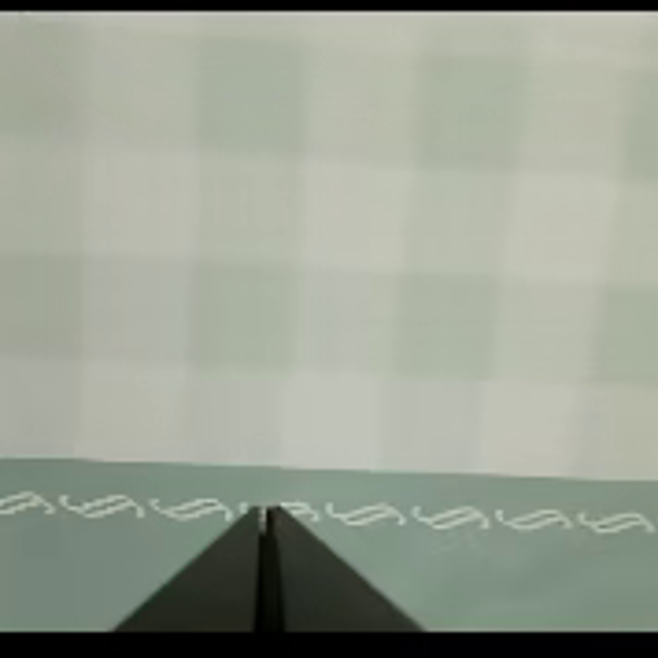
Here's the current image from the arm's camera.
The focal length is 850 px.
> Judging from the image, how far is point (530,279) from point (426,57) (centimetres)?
It's about 9.4 centimetres.
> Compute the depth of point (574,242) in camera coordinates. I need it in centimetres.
34.5 centimetres or so.
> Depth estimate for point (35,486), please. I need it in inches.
The depth is 13.0 inches.
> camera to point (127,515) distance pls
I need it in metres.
That's 0.337 metres.
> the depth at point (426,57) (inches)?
Its depth is about 12.8 inches.
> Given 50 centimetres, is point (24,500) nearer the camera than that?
Yes
